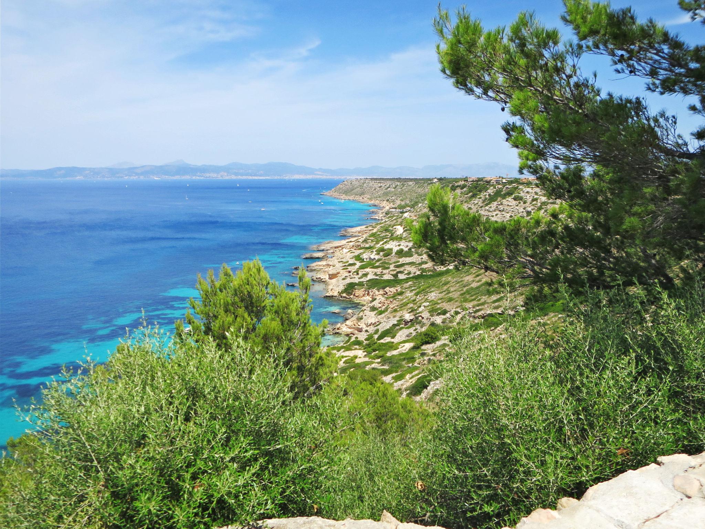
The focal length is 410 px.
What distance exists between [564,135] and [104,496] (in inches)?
385

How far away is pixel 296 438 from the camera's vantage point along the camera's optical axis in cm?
732

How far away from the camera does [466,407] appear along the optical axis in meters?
6.59

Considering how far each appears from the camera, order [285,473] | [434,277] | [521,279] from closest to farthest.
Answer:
1. [285,473]
2. [521,279]
3. [434,277]

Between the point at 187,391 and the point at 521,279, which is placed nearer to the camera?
the point at 187,391

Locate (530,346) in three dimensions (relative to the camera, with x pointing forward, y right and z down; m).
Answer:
(7.45, 3.22, 1.49)

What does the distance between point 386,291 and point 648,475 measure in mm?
47982

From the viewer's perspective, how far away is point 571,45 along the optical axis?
28.2ft

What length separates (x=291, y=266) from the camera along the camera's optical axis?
70.7 meters

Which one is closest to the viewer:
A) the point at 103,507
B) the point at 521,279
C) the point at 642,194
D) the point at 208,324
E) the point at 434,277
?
the point at 103,507

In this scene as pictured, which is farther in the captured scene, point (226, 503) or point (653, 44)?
point (653, 44)

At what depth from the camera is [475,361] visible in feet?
23.9

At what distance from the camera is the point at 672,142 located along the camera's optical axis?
8188mm

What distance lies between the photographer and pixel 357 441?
36.1ft

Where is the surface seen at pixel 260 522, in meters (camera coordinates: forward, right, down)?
(6.26, -1.41, 3.93)

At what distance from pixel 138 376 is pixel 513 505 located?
6418 millimetres

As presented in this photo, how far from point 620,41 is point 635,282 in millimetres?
4711

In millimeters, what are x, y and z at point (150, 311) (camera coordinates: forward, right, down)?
(48156, -23671, 5550)

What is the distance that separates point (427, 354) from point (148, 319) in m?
31.2

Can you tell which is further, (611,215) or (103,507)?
(611,215)

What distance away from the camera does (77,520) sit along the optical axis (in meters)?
5.65

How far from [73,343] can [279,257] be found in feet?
132

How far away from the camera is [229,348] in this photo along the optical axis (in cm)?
1138
